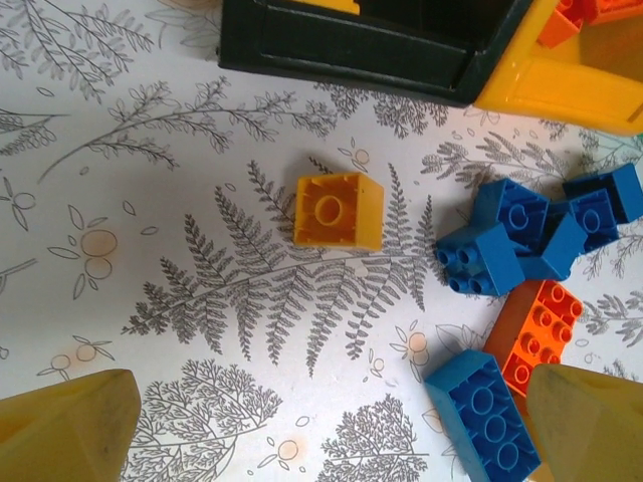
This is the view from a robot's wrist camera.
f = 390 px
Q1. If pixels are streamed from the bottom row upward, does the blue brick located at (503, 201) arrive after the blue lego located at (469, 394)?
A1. yes

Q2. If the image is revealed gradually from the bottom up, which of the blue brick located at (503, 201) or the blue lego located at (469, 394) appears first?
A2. the blue lego

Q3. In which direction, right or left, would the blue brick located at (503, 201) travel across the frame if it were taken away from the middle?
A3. right

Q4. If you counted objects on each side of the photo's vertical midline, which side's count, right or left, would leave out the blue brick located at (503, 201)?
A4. left

